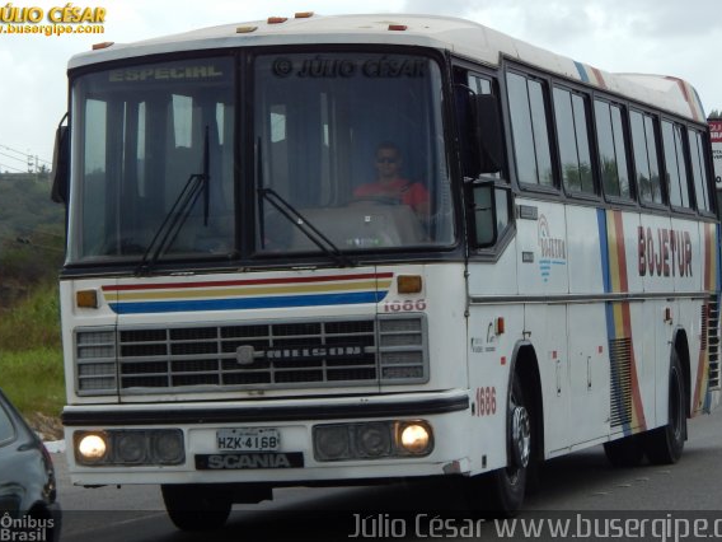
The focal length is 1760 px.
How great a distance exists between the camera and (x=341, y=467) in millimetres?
9930

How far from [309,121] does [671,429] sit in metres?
7.30

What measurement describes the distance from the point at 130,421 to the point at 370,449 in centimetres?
143

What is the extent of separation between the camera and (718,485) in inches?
546

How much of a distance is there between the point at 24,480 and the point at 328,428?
2.62 metres

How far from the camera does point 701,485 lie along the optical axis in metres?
14.0

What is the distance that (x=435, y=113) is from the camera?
34.0 ft

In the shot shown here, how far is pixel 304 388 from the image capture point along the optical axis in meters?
10.0

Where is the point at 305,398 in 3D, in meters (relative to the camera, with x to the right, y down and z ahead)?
(-0.31, 0.73, 10.02)

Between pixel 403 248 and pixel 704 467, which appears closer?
pixel 403 248

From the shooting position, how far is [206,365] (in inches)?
401

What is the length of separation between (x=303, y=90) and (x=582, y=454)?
8765 millimetres

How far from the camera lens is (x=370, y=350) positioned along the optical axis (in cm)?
998

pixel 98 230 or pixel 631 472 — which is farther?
pixel 631 472

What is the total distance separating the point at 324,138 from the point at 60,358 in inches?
665

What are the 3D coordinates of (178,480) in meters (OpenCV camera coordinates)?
(-1.05, 1.21, 10.16)

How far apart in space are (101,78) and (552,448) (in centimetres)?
420

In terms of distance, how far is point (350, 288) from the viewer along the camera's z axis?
10.0 metres

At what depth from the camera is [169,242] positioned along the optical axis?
34.0 ft

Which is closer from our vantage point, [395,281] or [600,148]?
[395,281]

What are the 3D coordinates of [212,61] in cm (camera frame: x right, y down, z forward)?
(-88, -125, 1051)
